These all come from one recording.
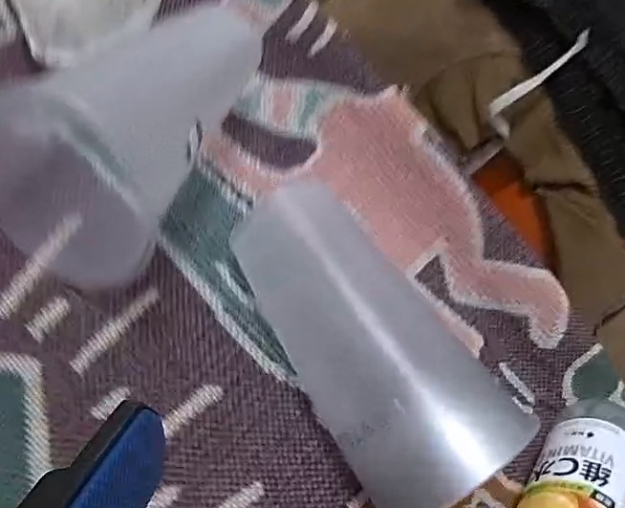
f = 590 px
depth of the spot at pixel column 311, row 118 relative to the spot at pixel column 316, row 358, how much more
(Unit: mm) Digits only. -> 108
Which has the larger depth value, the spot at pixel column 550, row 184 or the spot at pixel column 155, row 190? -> spot at pixel column 550, row 184
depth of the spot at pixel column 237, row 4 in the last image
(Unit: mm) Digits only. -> 351
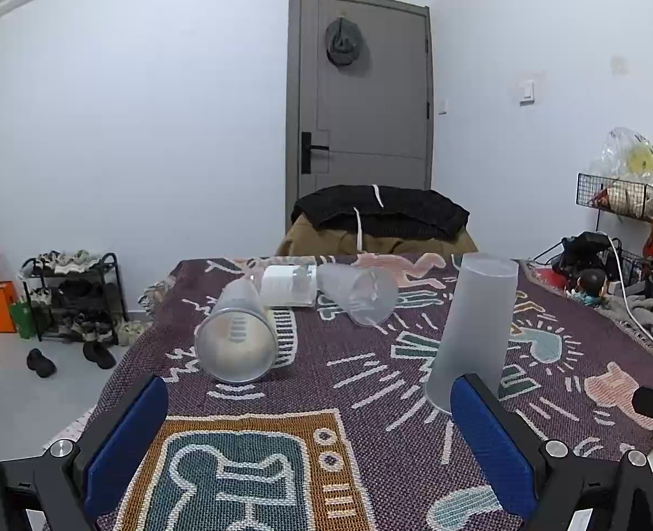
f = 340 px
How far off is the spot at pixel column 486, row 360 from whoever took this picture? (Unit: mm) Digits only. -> 282
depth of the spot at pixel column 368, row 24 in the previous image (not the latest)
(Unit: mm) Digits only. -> 536
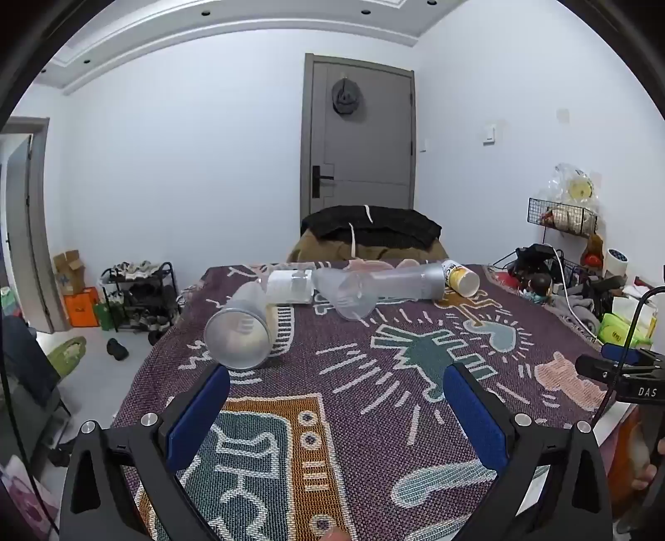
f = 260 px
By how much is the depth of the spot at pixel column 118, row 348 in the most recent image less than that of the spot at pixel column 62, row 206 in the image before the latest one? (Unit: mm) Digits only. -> 301
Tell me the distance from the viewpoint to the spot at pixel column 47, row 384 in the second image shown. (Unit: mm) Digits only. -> 1194
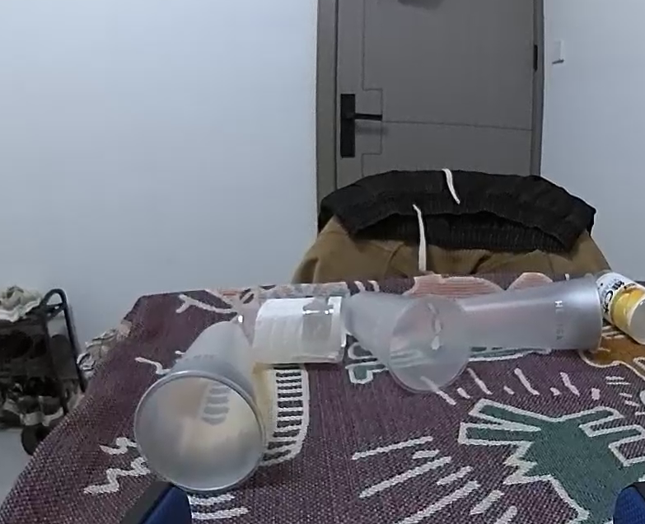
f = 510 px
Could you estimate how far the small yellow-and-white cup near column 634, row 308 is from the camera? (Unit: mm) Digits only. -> 493
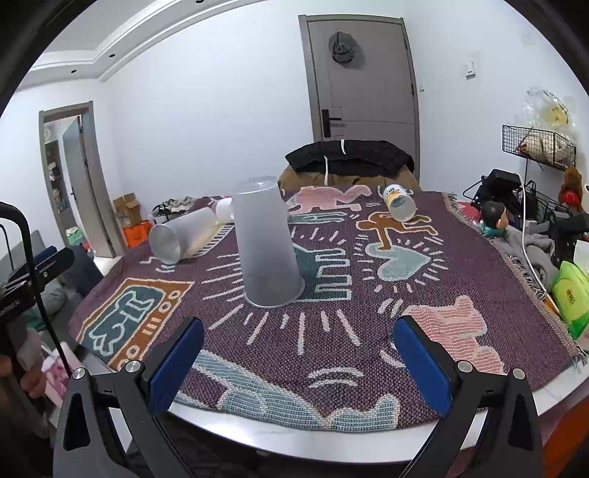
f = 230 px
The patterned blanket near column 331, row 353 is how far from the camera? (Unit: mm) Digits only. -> 211
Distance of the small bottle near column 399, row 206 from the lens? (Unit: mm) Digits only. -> 448
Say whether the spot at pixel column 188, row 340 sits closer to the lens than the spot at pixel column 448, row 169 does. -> Yep.
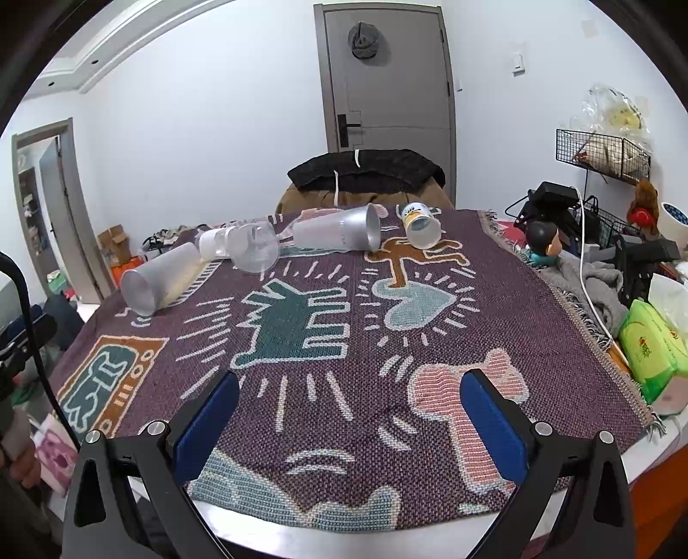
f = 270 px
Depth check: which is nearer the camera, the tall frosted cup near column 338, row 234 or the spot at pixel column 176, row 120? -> tall frosted cup near column 338, row 234
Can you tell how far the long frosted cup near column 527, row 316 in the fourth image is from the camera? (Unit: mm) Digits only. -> 485
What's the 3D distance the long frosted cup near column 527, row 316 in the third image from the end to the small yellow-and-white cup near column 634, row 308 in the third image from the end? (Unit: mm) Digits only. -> 142
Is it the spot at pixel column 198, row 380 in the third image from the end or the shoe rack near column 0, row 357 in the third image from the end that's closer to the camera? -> spot at pixel column 198, row 380 in the third image from the end
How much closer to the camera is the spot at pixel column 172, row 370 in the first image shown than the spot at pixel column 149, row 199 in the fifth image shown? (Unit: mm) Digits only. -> 1851
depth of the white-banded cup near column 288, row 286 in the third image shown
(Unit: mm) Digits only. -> 467
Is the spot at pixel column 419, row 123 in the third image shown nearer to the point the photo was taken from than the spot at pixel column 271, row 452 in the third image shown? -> Nope.
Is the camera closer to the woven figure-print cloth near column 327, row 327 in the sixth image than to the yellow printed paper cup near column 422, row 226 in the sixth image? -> Yep.
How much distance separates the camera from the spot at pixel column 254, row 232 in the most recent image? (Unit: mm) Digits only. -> 402
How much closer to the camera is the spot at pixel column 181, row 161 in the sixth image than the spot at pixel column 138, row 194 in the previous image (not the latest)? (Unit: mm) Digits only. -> 532
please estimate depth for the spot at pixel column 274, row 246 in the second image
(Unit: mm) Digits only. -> 1922
